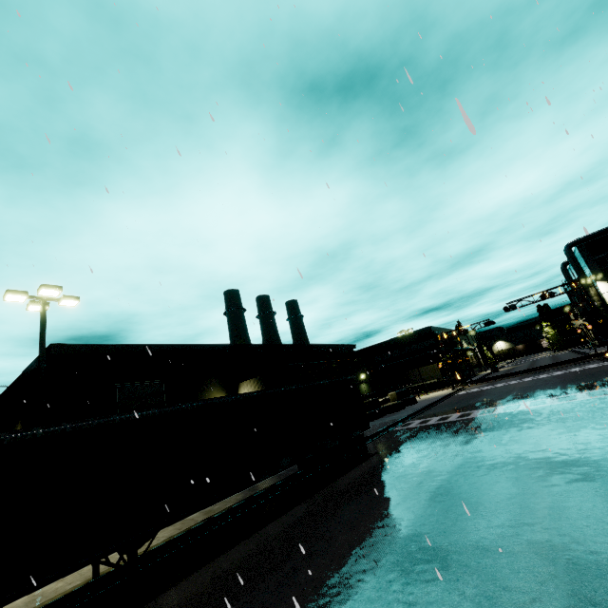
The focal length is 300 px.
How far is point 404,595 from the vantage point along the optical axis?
4852 mm

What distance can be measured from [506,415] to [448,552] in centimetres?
1413

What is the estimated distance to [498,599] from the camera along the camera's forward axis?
4285mm

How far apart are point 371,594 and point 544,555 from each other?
2891 mm

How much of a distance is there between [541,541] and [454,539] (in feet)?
4.87

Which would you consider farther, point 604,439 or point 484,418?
point 484,418

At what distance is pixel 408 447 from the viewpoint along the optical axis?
49.5 ft

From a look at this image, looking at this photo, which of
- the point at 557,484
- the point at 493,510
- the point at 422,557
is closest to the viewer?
the point at 422,557

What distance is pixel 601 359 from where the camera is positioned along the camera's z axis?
33.9m

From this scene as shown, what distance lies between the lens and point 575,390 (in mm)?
19109

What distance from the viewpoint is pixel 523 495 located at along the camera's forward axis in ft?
23.5

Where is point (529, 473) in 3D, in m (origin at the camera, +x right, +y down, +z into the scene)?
(6.18, 4.64, 8.32)

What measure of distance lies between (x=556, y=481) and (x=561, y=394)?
49.9 ft

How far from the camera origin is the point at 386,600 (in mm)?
4828

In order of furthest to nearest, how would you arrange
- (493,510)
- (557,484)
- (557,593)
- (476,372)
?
(476,372)
(557,484)
(493,510)
(557,593)

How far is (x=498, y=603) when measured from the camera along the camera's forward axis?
4219mm

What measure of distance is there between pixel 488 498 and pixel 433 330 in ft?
174

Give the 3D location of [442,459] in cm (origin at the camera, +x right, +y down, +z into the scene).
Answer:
(532, 598, 1170)

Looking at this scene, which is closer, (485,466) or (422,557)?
(422,557)

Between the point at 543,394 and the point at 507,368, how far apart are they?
58992 millimetres

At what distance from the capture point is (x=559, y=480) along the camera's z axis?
7.48 meters

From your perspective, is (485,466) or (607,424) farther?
(607,424)

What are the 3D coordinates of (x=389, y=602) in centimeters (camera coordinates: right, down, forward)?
(135, 468, 477)
